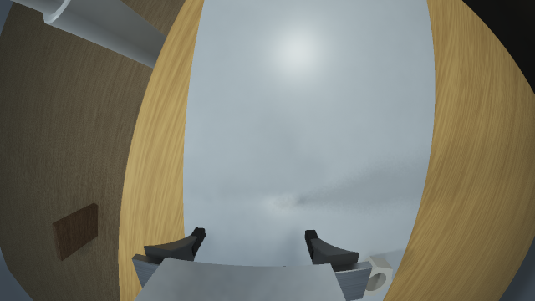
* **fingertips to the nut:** 15.6 cm
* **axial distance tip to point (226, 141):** 3.7 cm
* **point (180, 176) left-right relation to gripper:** Left
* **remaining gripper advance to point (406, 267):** 3.7 cm
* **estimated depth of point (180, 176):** 17.8 cm
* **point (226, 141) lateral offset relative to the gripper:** 2.5 cm left
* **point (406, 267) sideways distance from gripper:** 17.7 cm right
